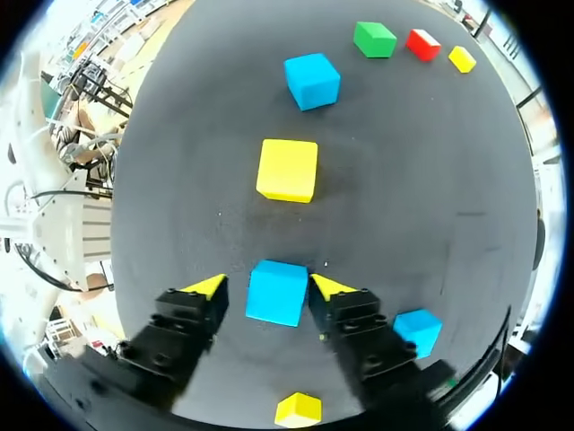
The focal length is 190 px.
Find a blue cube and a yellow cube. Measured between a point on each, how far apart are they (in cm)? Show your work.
Blue cube: pixel (278, 285), depth ~ 9.4 cm
Yellow cube: pixel (288, 163), depth ~ 9.7 cm
Gap across the image ~ 6.4 cm
Depth gap = 9.7 - 9.4 = 0.3 cm
Straight-line distance = sqrt(gap across the image**2 + depth gap**2) = sqrt(6.4**2 + 0.3**2) = 6.4 cm
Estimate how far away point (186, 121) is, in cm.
14.6
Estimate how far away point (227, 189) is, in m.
0.134
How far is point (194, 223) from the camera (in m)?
0.137
